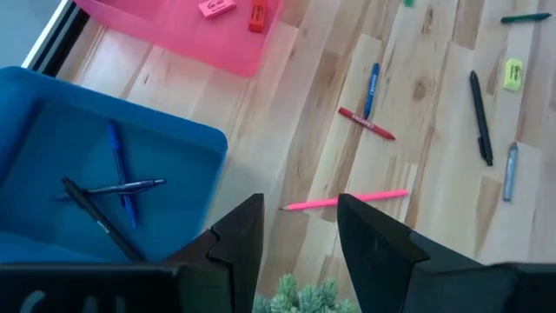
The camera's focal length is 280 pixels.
> To approach the red crayon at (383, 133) from its side facing toward the gripper, should you come in from the left or right, in the camera's view?
left
> Once the photo is flipped top to bottom, which side of the frame holds the red crayon, left or right?
right
